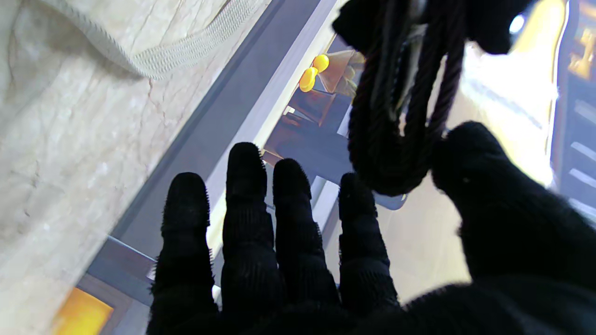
(1) Which has the larger depth value, pixel (x=53, y=235) or pixel (x=567, y=190)?
Solution: pixel (x=567, y=190)
(2) Estimate the distance from the camera to pixel (x=22, y=207). [inches]
Solution: 8.1
(3) How far are pixel (x=280, y=132) and pixel (x=22, y=207) from each other (inches)?
Solution: 12.7
(4) Who is nearer to the camera, pixel (x=95, y=37) or pixel (x=280, y=132)?
Solution: pixel (x=95, y=37)
